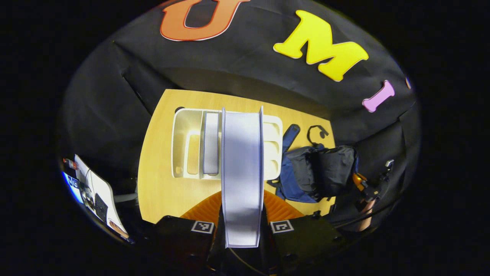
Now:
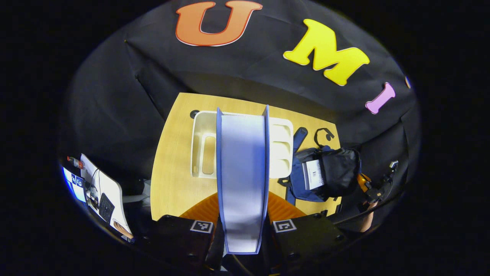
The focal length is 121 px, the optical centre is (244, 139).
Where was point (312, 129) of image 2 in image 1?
[305, 126]
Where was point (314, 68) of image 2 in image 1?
[308, 62]
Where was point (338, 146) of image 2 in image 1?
[333, 144]
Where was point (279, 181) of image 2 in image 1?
[269, 181]
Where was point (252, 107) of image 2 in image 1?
[240, 104]
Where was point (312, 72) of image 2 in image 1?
[305, 66]
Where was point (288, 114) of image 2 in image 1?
[278, 110]
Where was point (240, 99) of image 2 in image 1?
[228, 94]
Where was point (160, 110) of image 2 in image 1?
[147, 107]
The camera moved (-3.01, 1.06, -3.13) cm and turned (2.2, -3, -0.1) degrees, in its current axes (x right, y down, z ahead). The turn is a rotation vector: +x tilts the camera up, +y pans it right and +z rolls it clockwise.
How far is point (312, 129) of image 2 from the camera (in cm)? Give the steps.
In image 1: (305, 126)
Lens distortion: too large to triangulate
Depth by eye ~ 68.9 cm
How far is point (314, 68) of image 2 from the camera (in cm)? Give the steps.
In image 1: (308, 62)
Lens distortion: too large to triangulate
Depth by eye ~ 34.6 cm
